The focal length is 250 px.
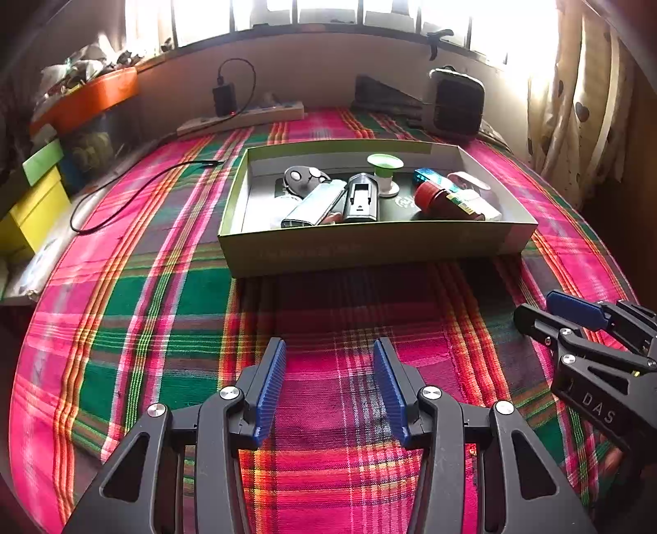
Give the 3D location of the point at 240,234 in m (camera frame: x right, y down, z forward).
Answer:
(-0.047, -0.024, 0.130)

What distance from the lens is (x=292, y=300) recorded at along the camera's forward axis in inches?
5.87

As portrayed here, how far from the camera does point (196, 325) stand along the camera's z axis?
137 mm

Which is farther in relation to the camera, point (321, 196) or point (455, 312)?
point (321, 196)

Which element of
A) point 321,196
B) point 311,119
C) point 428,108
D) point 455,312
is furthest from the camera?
point 311,119

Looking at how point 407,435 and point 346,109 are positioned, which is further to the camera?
point 346,109

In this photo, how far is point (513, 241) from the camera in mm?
165

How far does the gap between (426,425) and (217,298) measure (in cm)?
13.6

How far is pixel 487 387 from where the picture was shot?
0.111m

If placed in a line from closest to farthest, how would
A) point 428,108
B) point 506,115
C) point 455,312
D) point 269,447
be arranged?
point 269,447, point 455,312, point 428,108, point 506,115

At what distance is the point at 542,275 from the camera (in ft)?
0.536

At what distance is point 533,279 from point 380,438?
178 millimetres

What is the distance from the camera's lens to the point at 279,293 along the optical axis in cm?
15.3

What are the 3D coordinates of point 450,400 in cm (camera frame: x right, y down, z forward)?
(4.0, 3.9, 6.8)

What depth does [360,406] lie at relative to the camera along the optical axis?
4.32 inches

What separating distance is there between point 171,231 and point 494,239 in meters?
0.270

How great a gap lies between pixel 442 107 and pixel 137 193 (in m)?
0.477

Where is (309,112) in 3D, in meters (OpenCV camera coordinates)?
(-0.038, -0.351, 0.448)

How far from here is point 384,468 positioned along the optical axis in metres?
0.089

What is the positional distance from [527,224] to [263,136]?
362mm

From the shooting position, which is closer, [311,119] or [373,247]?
[373,247]

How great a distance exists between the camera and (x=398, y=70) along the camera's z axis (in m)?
0.414

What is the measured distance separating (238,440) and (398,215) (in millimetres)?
194
